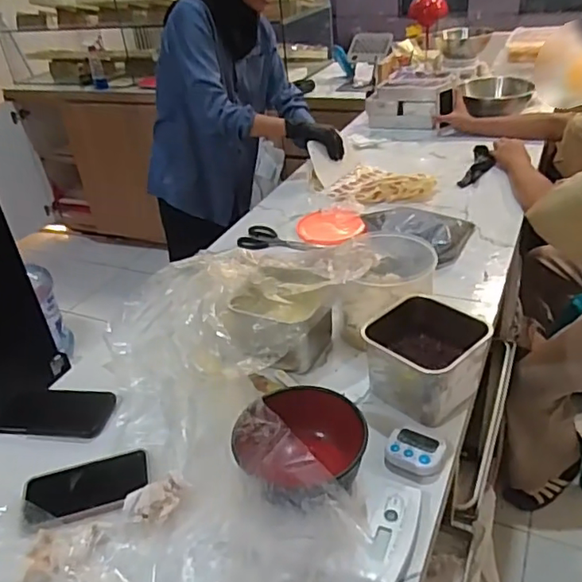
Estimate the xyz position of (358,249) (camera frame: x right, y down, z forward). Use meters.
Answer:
(0.099, -0.062, 0.834)

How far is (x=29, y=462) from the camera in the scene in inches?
30.29

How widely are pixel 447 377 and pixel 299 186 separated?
34.31 inches

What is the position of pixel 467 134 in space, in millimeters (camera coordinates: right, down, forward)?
(527, -465, 1683)

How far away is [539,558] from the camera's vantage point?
1.409 m

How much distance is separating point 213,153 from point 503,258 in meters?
0.848

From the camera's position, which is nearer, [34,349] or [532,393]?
[532,393]

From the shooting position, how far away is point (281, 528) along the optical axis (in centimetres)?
54.2

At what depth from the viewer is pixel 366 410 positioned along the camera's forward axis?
2.492 feet

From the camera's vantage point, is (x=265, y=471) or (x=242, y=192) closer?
(x=265, y=471)

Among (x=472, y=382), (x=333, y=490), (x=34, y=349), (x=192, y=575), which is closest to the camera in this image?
(x=333, y=490)

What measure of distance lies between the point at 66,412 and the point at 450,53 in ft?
6.115

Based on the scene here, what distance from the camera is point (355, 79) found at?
230.9cm

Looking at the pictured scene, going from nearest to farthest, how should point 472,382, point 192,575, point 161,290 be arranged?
point 192,575, point 472,382, point 161,290

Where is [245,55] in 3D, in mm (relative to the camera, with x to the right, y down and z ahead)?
(-125, -646, 1549)

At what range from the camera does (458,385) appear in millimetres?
718

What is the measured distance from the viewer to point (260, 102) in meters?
1.636

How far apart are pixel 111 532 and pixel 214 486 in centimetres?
12.6

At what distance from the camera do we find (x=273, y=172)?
2.390 metres

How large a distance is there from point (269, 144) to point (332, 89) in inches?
13.31

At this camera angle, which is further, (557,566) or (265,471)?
(557,566)

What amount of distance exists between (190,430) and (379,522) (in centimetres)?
24.5

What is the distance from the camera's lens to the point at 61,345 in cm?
232.7
